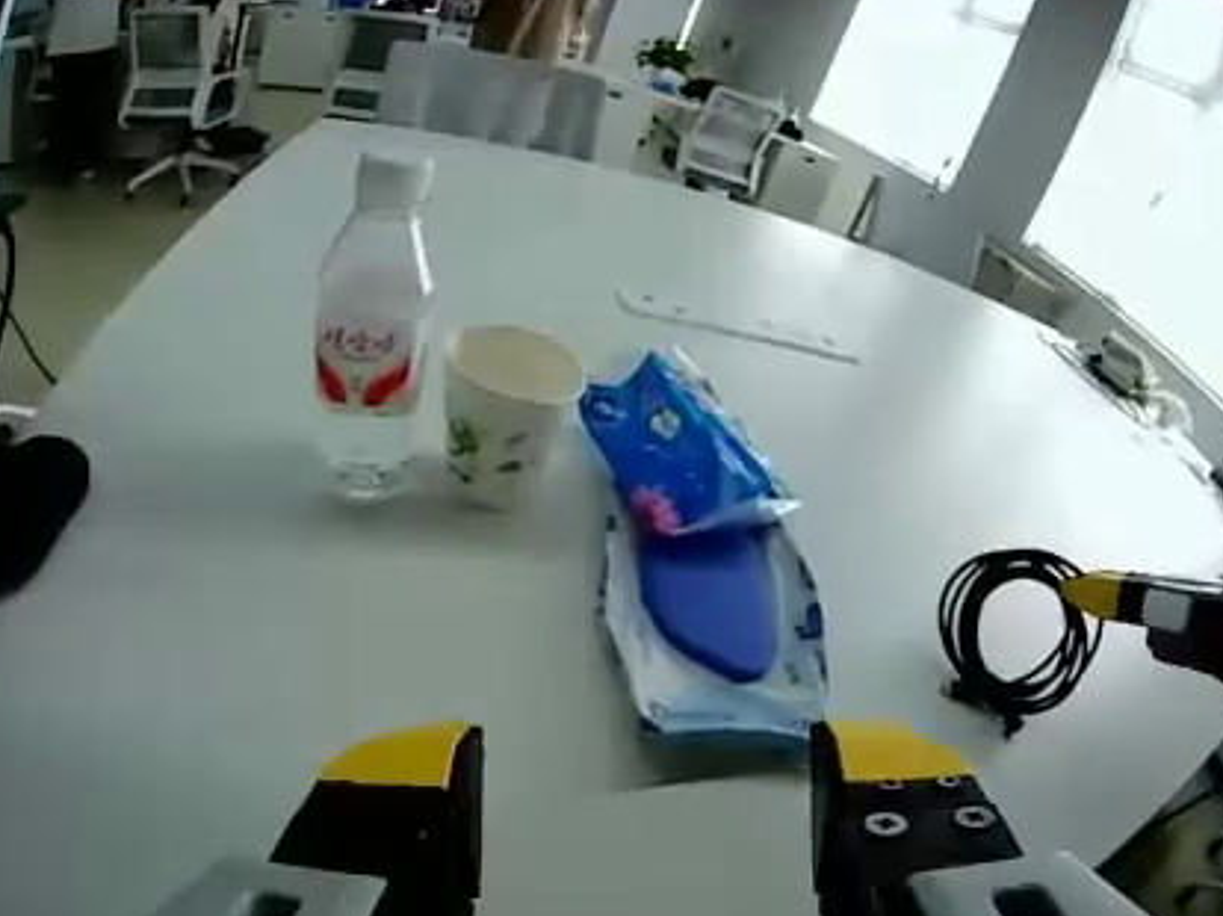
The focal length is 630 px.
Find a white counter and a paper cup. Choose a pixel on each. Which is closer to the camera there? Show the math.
White counter: pixel (187, 639), depth ≈ 20.5 cm
Paper cup: pixel (503, 409), depth ≈ 28.4 cm
Depths: 20.5 < 28.4
Closer to the camera: white counter
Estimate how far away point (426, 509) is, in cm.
31.4
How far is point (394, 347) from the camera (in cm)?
25.0
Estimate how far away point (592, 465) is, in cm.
38.9
